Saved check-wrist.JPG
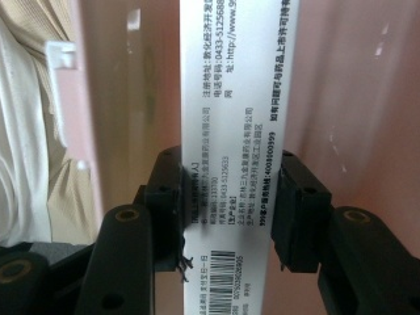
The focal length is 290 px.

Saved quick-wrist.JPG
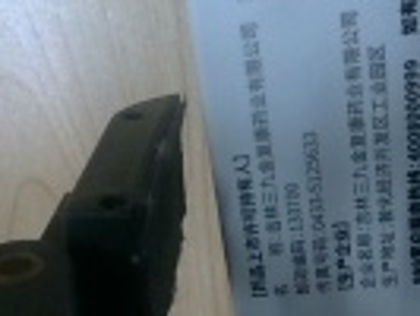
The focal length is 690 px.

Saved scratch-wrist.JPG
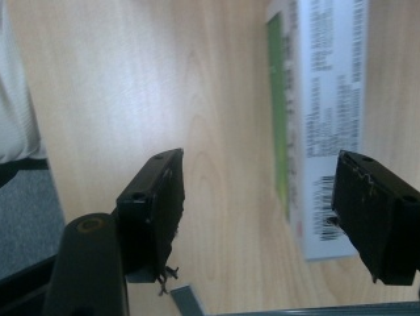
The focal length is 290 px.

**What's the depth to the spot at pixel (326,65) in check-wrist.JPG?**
19.8 centimetres

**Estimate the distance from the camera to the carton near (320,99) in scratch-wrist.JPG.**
12.5 centimetres

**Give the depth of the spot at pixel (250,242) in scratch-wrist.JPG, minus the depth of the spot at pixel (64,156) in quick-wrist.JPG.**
7.1 centimetres

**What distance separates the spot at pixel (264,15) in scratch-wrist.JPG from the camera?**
20.0 centimetres

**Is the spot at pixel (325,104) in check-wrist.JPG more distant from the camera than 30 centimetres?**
nope

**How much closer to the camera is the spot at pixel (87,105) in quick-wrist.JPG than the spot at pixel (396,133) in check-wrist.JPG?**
2.8 centimetres

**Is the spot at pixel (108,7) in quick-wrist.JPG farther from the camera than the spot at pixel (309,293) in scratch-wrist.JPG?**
nope

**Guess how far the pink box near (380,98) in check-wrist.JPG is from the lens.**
20.2 centimetres

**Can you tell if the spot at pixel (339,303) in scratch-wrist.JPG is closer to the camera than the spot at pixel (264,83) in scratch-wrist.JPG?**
nope

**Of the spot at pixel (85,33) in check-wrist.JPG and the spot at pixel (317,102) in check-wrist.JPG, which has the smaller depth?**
the spot at pixel (85,33) in check-wrist.JPG

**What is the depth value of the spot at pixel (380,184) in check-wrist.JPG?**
22.7 centimetres

